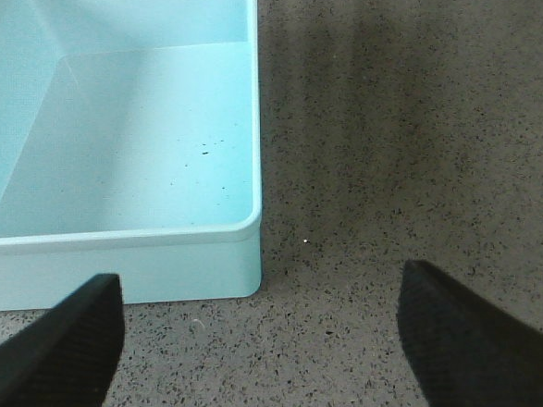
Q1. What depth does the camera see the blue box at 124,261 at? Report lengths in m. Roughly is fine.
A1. roughly 0.26 meters

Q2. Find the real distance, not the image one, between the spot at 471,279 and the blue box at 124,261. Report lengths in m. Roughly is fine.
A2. roughly 0.23 meters

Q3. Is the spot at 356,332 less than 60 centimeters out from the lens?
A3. yes

